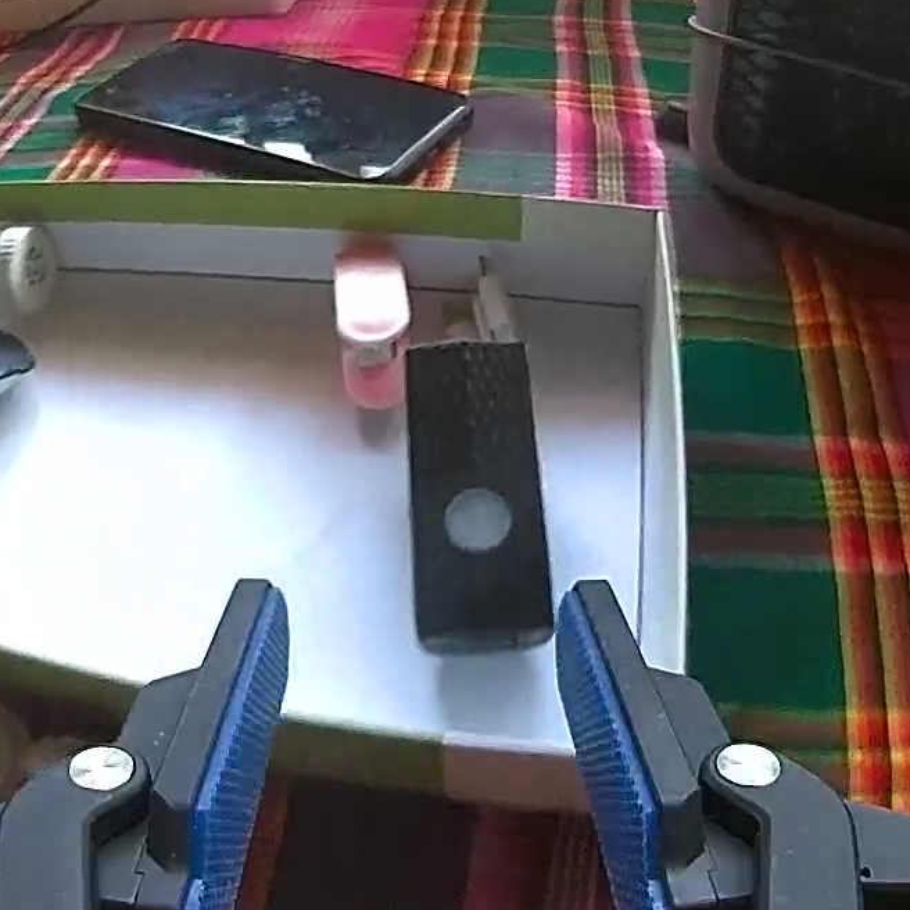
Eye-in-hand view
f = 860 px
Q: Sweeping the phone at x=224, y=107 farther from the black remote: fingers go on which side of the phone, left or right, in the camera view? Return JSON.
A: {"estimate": "right"}
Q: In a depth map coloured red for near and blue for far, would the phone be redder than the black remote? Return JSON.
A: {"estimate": "no"}
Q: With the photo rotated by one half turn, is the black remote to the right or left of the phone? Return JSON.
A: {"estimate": "left"}
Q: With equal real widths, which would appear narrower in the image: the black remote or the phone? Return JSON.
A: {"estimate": "the phone"}
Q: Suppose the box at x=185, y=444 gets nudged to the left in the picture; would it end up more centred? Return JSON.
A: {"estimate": "no"}
